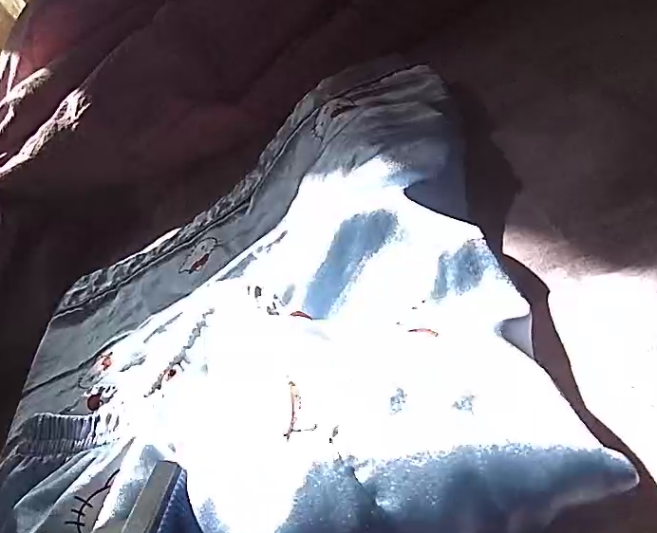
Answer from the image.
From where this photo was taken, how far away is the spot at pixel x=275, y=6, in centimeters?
Approx. 43.6 centimeters
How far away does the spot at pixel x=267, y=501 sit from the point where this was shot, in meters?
Approx. 0.102 meters
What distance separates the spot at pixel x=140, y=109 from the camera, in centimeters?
Approx. 46.5 centimeters
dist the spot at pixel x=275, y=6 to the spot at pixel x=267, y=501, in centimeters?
Approx. 42.0 centimeters
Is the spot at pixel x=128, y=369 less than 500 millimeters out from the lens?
Yep
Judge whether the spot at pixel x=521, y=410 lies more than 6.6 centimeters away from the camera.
Yep
